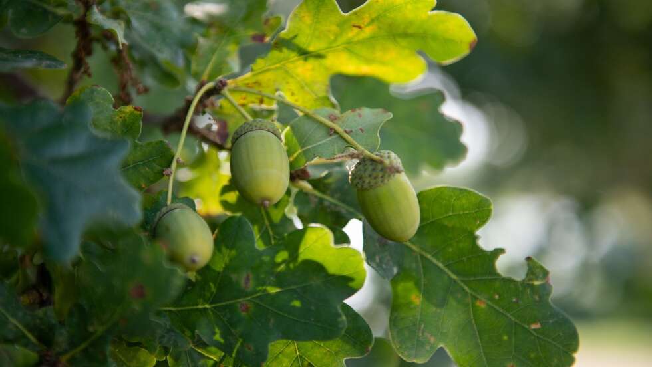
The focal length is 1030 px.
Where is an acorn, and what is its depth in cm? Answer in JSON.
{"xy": [386, 197], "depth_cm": 29.1}
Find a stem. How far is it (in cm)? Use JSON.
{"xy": [314, 116], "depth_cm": 30.2}
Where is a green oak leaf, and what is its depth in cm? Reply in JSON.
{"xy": [407, 122], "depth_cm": 42.5}
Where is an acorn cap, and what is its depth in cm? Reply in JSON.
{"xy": [375, 171], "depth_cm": 29.3}
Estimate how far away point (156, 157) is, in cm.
29.5
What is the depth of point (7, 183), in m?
0.224
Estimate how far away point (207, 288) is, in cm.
28.6
